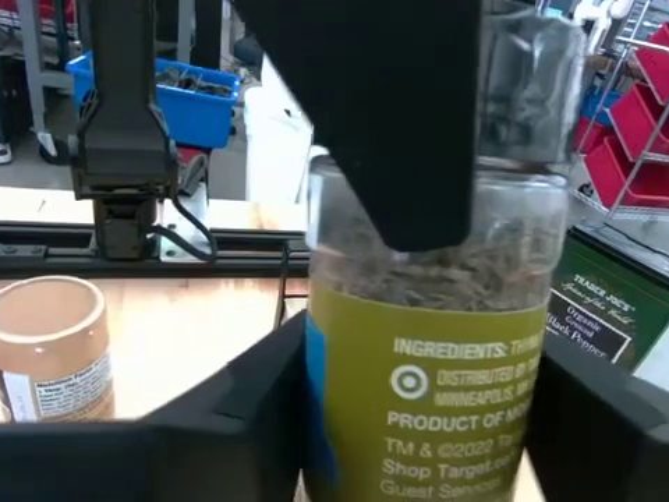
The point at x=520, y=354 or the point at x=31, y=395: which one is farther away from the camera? point at x=31, y=395
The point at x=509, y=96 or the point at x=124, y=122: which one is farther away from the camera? point at x=124, y=122
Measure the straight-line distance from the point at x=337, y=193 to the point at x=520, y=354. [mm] 38
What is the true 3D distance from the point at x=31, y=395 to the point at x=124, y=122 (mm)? 220
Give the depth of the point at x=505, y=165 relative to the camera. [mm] 63
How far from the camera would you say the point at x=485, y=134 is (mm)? 63
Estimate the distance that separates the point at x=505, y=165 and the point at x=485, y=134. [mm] 5
